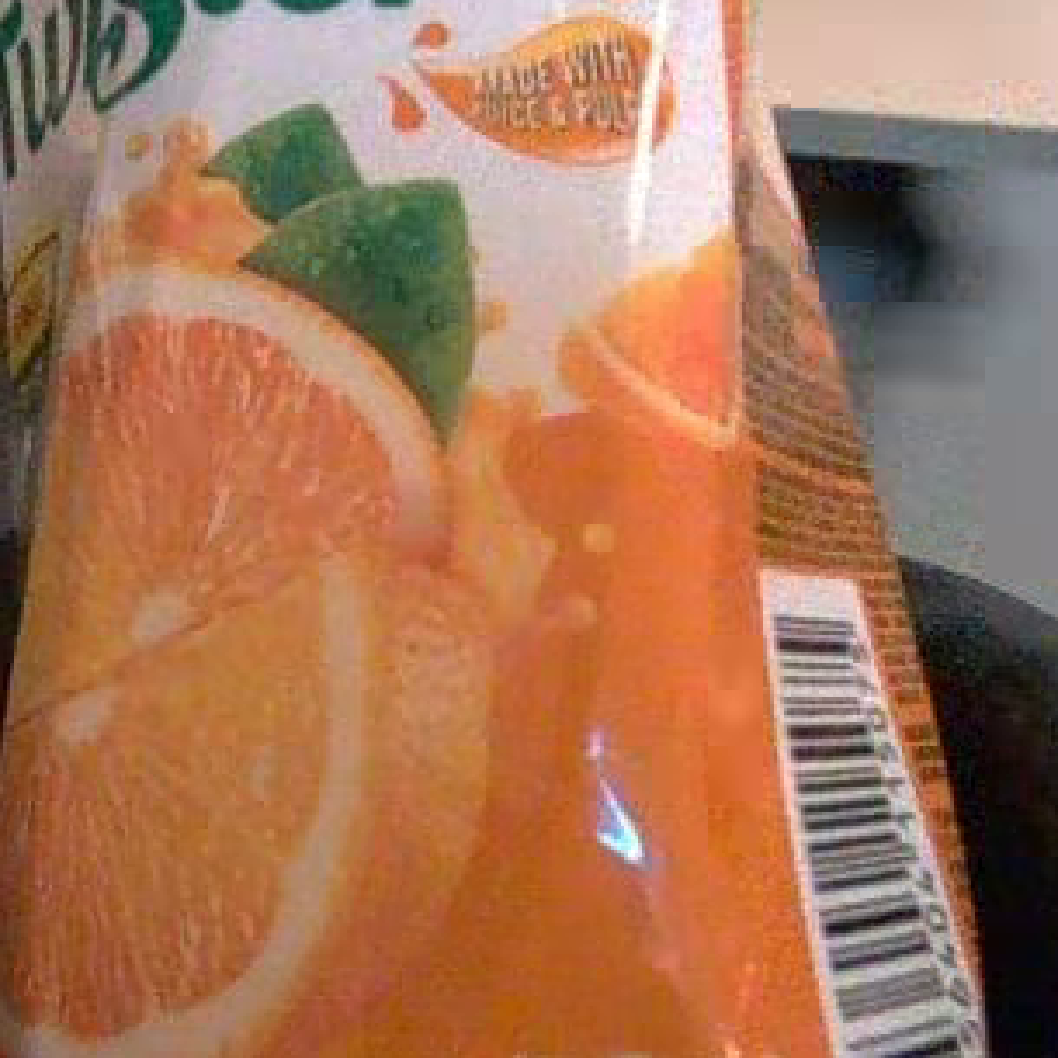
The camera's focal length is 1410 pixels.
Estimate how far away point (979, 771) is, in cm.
7.1
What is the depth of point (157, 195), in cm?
6.9
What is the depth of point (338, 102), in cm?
6.7
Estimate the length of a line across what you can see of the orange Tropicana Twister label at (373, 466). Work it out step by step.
Physical size: about 4.2 cm
Edges: (32, 466), (865, 466)
Size in pixels = 865 - 32 = 833 px
